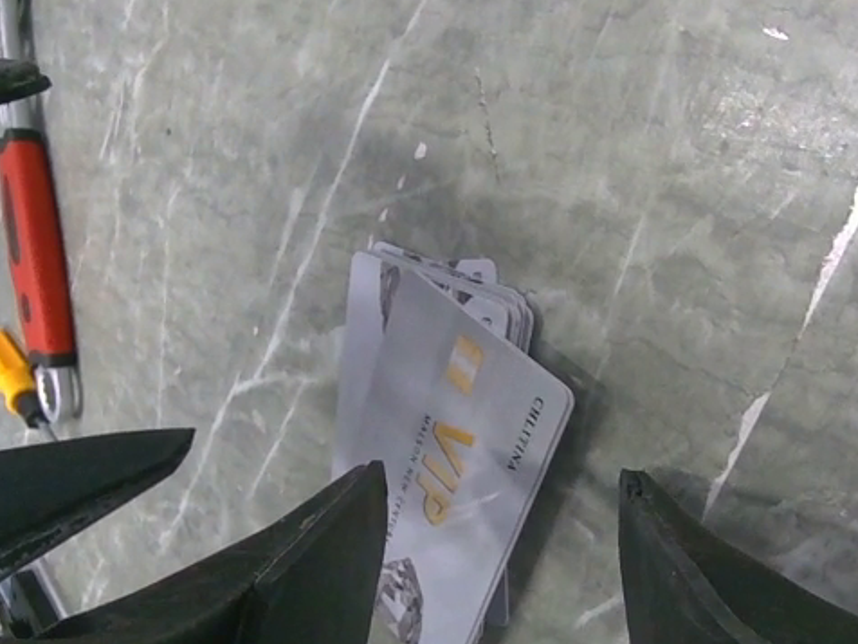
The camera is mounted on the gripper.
If the hand keeps moving straight where it points, how far until the fingertips are level with the card near [465, 412], in cm? Tell me briefly. Answer: About 2.3 cm.
is it lined up with the card near [465, 412] within 2.7 cm or not
(yes/no) Answer: Yes.
